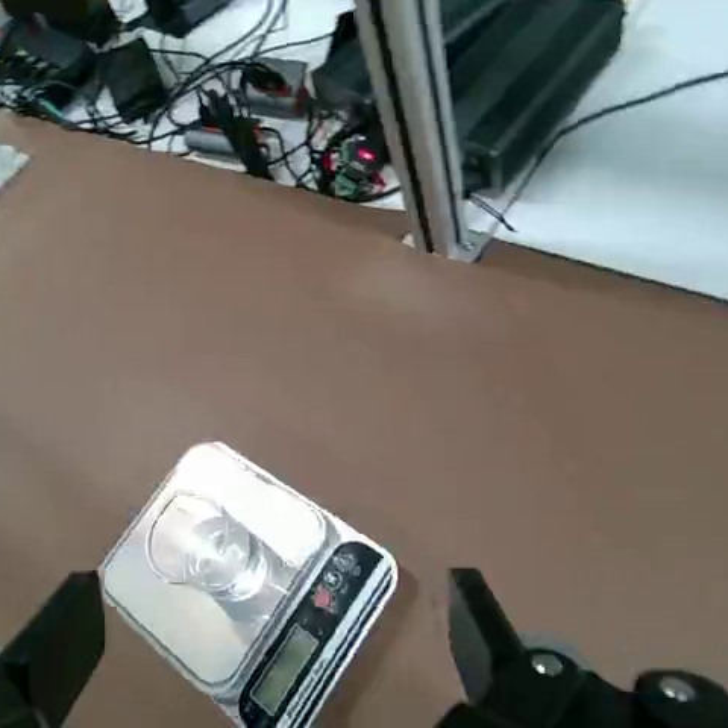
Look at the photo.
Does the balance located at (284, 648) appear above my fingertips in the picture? No.
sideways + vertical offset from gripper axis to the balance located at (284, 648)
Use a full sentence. To line the gripper up with the balance located at (284, 648) in its own frame, it should move 0.5in to the left and 6.5in down.
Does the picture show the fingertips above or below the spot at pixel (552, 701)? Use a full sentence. The fingertips appear above the spot at pixel (552, 701) in the picture.
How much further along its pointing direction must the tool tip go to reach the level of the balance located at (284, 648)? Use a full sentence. The balance located at (284, 648) lies ahead of the gripper tips, along the gripper axis, by 8.8in.
